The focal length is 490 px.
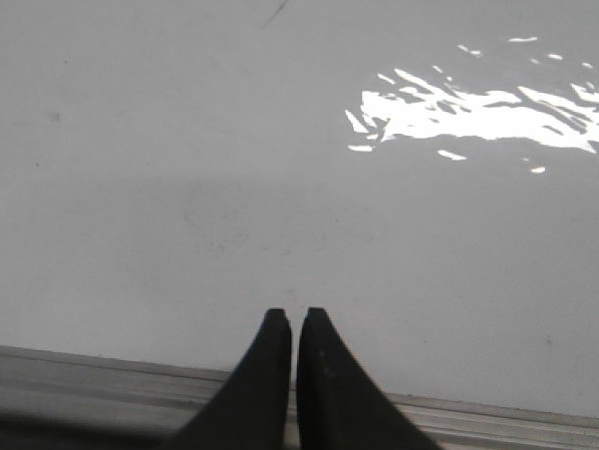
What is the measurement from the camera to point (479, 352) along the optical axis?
160 mm

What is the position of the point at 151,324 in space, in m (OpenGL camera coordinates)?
(-0.048, -0.032, -0.163)

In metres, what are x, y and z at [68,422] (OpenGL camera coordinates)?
(-0.065, -0.055, -0.141)

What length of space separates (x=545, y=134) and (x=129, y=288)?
15.2 cm

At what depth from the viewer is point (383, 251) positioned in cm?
16.7

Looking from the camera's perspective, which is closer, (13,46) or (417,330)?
(417,330)

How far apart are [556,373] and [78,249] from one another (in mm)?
161

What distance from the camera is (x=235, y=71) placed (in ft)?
0.588

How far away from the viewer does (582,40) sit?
0.579 feet

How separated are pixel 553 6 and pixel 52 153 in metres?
0.190

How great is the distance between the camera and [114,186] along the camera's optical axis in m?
0.173

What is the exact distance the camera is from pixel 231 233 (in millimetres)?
169

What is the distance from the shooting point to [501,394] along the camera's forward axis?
0.153 meters

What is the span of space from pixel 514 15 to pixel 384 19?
0.156 ft

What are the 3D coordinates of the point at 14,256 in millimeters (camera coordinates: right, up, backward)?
(-97, -11, -170)

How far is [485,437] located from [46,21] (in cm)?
20.7

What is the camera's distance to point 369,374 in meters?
0.160

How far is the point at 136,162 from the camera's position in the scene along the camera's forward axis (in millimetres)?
175

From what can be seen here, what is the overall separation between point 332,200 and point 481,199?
0.050 m

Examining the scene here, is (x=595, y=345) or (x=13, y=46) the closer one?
(x=595, y=345)
